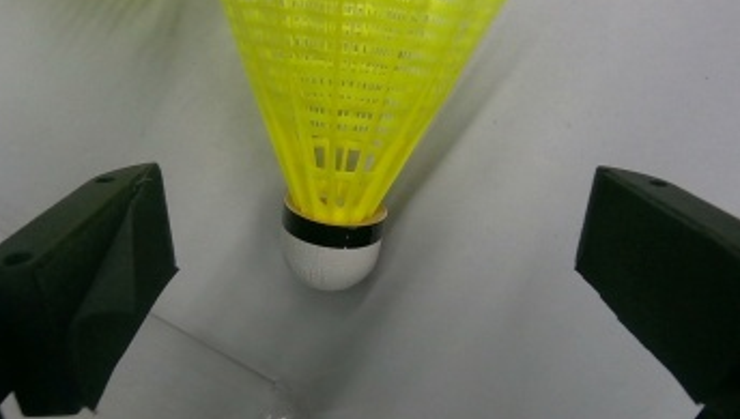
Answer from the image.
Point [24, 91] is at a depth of 11.9 centimetres.
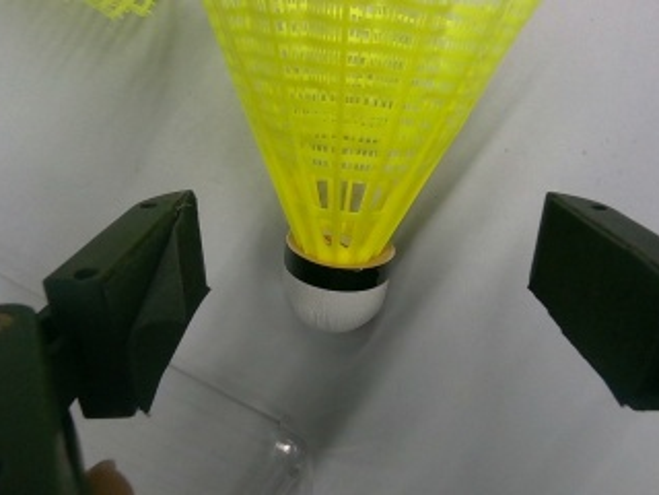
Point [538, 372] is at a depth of 13.6 centimetres.
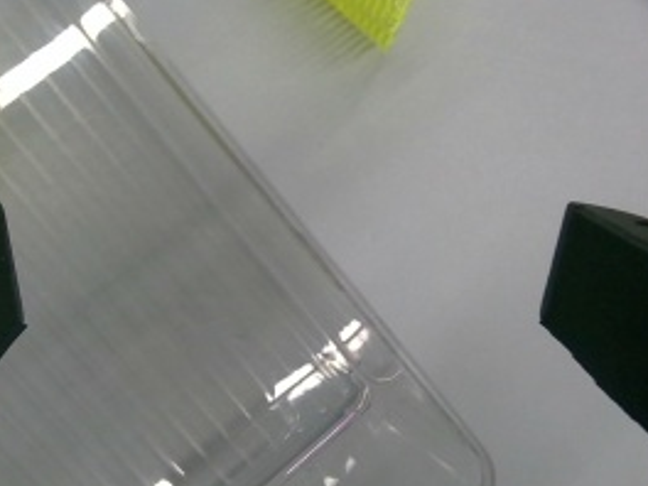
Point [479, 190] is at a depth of 20.9 centimetres.
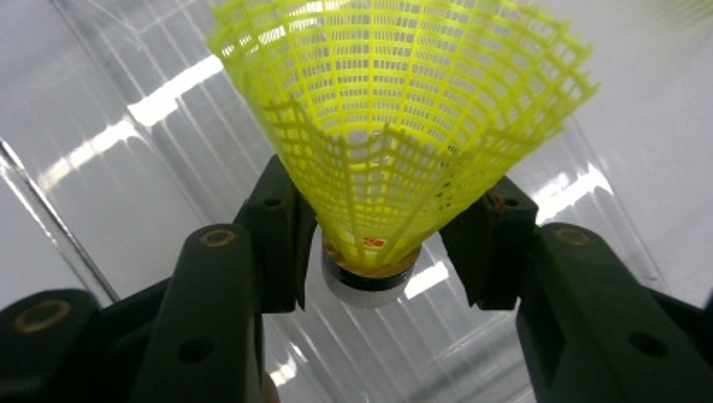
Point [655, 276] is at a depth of 16.7 centimetres.
